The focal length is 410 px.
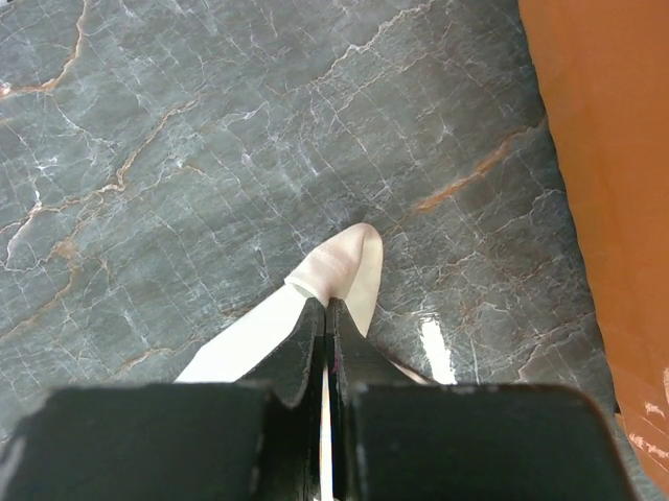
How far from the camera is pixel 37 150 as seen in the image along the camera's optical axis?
0.714 ft

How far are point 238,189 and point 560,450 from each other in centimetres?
19.6

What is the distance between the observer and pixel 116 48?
0.699 feet

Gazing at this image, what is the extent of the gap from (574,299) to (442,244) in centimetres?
6.9

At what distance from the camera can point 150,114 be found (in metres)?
0.212

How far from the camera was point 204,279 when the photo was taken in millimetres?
211

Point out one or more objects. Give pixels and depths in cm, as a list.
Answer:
- white t-shirt (351, 260): 17.9 cm

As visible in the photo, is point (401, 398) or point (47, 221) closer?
point (401, 398)

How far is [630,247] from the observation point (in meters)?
0.132

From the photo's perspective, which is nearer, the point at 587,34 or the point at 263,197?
the point at 587,34

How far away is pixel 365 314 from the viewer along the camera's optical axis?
0.644 ft

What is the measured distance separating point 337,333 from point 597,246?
114 millimetres

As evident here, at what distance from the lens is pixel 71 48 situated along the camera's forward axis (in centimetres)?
21.5

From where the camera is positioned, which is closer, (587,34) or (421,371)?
(587,34)

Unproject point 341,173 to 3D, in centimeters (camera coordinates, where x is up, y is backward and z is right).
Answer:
(3.9, -20.5, 0.4)

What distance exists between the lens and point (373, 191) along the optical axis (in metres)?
0.204

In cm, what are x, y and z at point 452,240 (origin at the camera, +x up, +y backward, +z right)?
(0.5, -20.1, 5.9)

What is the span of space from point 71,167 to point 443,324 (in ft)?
0.692
